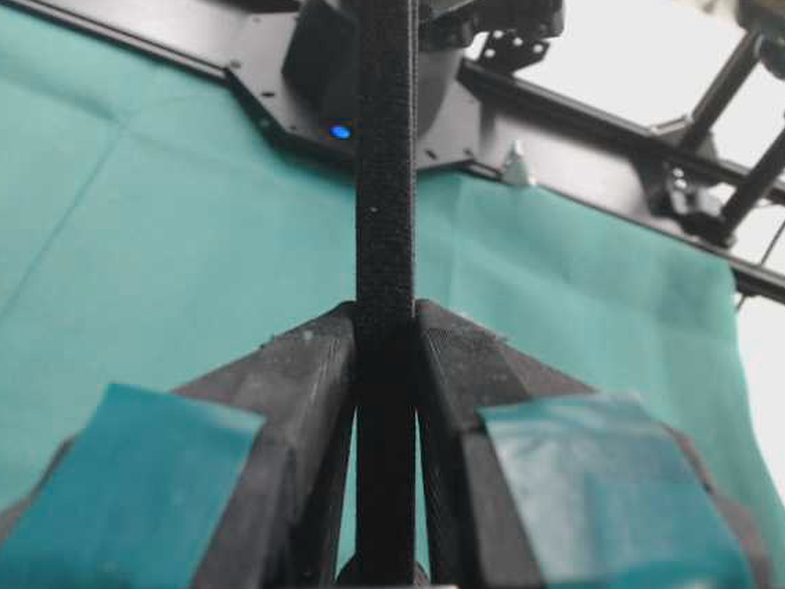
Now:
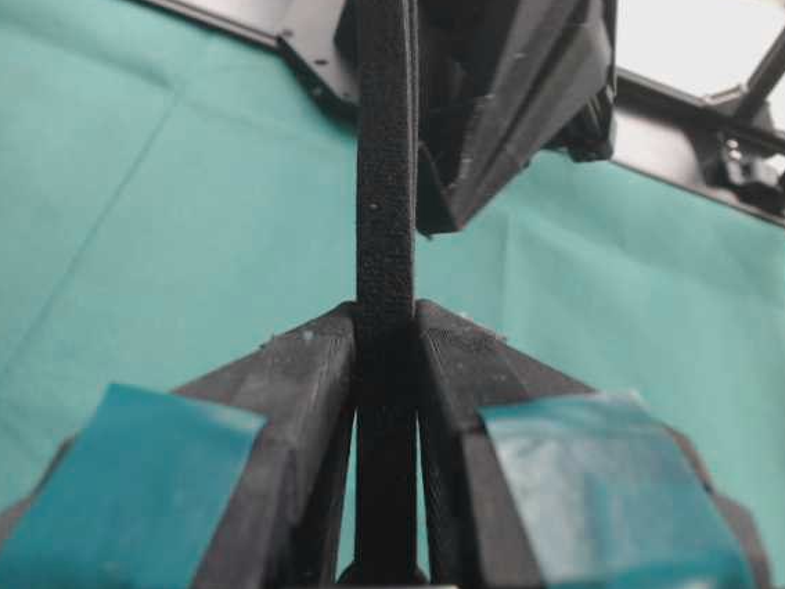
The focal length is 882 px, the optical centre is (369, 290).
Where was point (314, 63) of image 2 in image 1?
[262, 95]
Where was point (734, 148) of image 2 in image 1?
[679, 178]
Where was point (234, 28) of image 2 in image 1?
[181, 59]
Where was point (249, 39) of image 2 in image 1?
[197, 70]
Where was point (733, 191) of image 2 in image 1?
[677, 222]
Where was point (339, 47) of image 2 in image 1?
[287, 79]
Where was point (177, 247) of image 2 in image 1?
[118, 285]
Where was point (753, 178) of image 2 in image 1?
[697, 207]
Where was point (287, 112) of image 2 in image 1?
[233, 145]
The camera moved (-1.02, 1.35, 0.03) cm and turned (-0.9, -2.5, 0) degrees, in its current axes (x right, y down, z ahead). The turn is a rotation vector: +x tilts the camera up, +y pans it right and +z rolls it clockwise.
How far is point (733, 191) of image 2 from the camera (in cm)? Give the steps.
In image 1: (677, 222)
Lens distortion: small
Corrected for the turn = (677, 222) rotated by (0.9, 2.5, 0) degrees = (721, 207)
Shift in y = 207 − 191 = 16 px
Pixels from centre = 207 − 290 = -83 px
Depth = (focal length × move down − pixels from centre × move ahead) ÷ shift = (882 × 1.35 − (-83) × 0.03) ÷ 16 = (1190.7 − (-2.49)) ÷ 16 = 1193.19 ÷ 16 = 74.6 cm
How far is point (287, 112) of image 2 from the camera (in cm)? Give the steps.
In image 1: (233, 145)
Lens distortion: small
Corrected for the turn = (233, 145) rotated by (0.9, 2.5, 0) degrees = (272, 132)
Shift in y = 132 − 112 = 20 px
Pixels from centre = 132 − 290 = -158 px
Depth = (focal length × move down − pixels from centre × move ahead) ÷ shift = (882 × 1.35 − (-158) × 0.03) ÷ 20 = (1190.7 − (-4.74)) ÷ 20 = 1195.44 ÷ 20 = 59.8 cm
